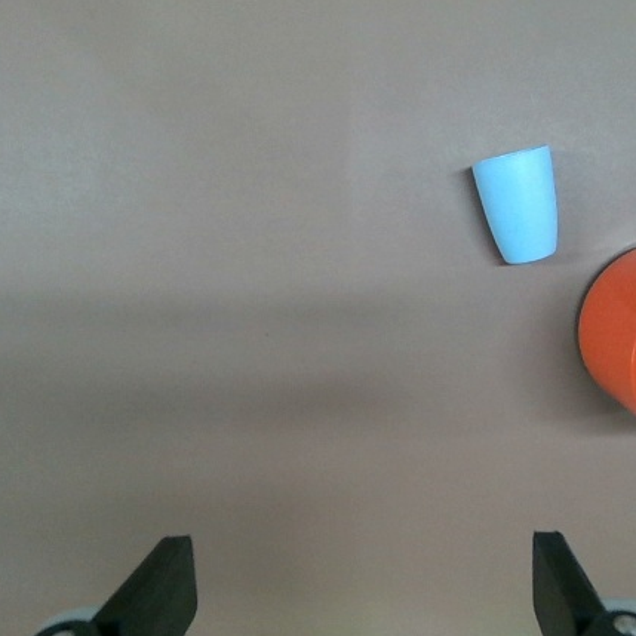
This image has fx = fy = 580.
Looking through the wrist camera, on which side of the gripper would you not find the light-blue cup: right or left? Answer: left
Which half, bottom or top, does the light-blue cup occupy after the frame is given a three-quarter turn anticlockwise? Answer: bottom
